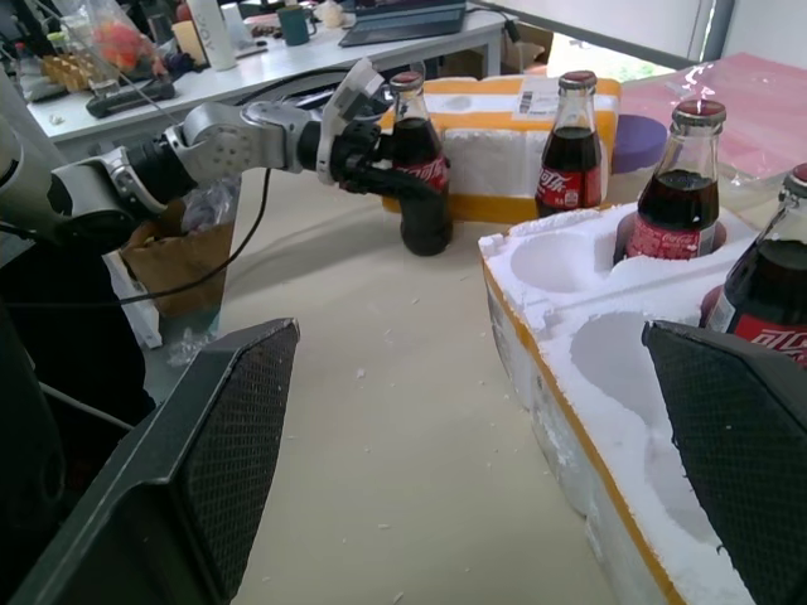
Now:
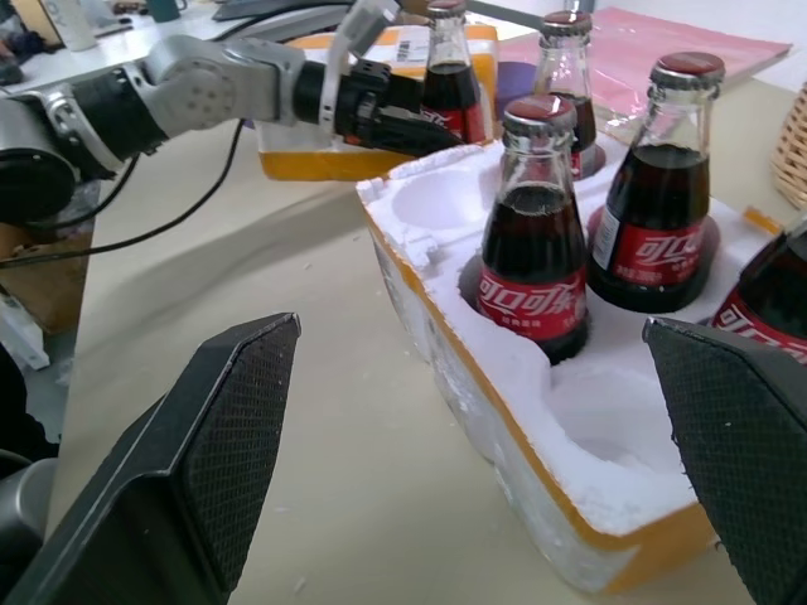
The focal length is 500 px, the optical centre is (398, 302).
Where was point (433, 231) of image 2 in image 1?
[549, 293]
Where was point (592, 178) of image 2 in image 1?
[709, 256]
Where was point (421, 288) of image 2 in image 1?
[536, 348]
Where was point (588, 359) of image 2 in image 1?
hidden
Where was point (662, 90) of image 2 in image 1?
[795, 198]
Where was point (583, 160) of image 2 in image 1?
[702, 238]
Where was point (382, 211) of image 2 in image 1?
[501, 267]
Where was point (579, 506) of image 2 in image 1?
[675, 581]
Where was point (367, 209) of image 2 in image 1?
[487, 264]
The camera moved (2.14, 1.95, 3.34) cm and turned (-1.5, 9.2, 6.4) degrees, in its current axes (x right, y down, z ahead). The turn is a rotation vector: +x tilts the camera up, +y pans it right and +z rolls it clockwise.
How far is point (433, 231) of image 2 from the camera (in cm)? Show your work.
Match in image 1: (549, 293)
Lens distortion: small
Corrected for the turn = (549, 293) rotated by (1.5, -9.2, -6.4) degrees = (462, 269)
Shift in y = 269 - 231 = 38 px
Pixels from centre = 269 - 302 = -33 px
Depth = (focal length * move down - pixels from centre * move ahead) / shift = (500 * 1.95 - (-33) * 3.34) / 38 = (975 - (-110.22)) / 38 = 1085.22 / 38 = 28.6 cm
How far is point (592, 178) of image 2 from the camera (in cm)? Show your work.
Match in image 1: (709, 256)
Lens distortion: small
Corrected for the turn = (709, 256) rotated by (1.5, -9.2, -6.4) degrees = (601, 219)
Shift in y = 219 - 178 = 41 px
Pixels from centre = 219 - 302 = -83 px
Depth = (focal length * move down - pixels from centre * move ahead) / shift = (500 * 1.95 - (-83) * 3.34) / 41 = (975 - (-277.22)) / 41 = 1252.22 / 41 = 30.5 cm
